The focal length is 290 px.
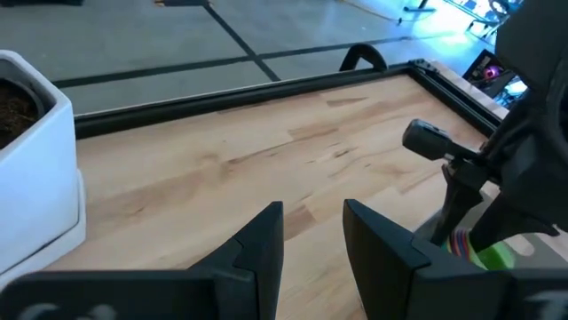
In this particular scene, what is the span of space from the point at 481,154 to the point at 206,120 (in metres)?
0.362

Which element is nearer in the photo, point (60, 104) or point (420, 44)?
point (60, 104)

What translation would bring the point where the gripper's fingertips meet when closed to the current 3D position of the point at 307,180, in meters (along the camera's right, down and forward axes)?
(0.020, 0.005, 0.302)

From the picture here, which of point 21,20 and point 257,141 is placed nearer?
point 257,141

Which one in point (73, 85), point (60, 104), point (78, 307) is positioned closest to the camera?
point (78, 307)

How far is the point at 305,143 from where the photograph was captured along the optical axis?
0.465m

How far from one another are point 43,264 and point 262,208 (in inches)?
8.45

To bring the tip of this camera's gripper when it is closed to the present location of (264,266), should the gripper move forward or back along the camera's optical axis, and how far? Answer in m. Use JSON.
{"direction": "back", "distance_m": 0.045}

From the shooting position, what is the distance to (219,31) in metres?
2.622

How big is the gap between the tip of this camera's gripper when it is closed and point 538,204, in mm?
192

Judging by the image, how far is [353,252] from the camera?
0.305ft

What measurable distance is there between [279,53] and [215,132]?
221.1 cm

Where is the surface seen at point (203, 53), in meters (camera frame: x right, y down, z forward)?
(-0.653, -0.862, 2.265)

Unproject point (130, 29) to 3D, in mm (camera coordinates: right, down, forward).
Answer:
(-1226, -1043, 2233)

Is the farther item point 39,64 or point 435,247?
point 39,64

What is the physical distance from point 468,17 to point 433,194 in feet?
15.547

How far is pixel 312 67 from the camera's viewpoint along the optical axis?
2.445 m

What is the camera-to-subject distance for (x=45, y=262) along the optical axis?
0.799 feet

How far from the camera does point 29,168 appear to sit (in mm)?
192

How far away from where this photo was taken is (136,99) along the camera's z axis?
169.3 centimetres

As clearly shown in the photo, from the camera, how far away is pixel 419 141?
263 mm

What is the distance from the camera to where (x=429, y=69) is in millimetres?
740

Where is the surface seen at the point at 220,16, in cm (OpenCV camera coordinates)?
(-62.7, -139.5, 272.6)

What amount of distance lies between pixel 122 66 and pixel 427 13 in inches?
159.70

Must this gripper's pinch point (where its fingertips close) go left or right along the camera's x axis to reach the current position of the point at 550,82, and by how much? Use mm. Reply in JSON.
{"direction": "right", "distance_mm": 162}

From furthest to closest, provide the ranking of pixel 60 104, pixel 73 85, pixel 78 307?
pixel 73 85 > pixel 60 104 > pixel 78 307

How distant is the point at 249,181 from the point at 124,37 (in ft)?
7.561
